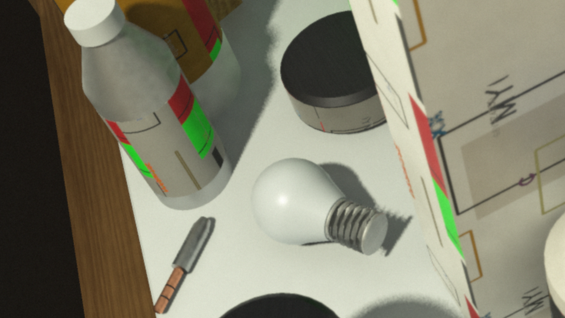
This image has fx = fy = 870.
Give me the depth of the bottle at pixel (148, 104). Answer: 48.7 centimeters
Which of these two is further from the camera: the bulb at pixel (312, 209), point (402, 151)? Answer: the bulb at pixel (312, 209)
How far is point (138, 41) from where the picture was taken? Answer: 47.8 centimeters
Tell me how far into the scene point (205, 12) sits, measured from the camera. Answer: 56.7 centimeters
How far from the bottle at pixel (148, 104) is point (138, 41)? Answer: 3.5 centimeters
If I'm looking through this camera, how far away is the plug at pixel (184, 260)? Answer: 52.5 centimeters
